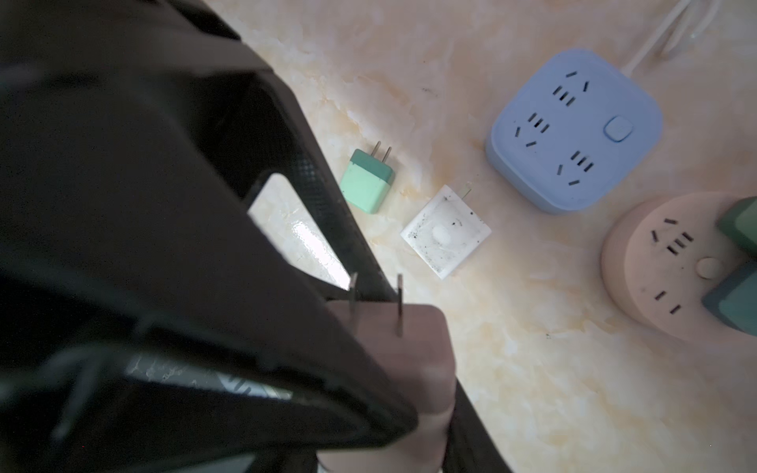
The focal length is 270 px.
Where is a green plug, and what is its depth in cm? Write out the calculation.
Pixel: (368, 182)
Edge pixels: (348, 164), (390, 185)
Size in the image = √((390 − 348)² + (185 − 164)²) = 47 px
True size ≈ 4.3 cm
Depth = focal length × true size ÷ size in the image = 270 × 4.3 ÷ 47 = 24.7 cm
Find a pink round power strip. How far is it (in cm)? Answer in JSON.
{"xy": [672, 266], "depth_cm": 18.9}
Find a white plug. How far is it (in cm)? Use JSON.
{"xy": [445, 231], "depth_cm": 22.1}
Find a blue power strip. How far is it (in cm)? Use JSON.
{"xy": [573, 131], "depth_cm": 20.1}
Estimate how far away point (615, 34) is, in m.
0.22
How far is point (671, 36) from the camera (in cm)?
21.2
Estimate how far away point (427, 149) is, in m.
0.26
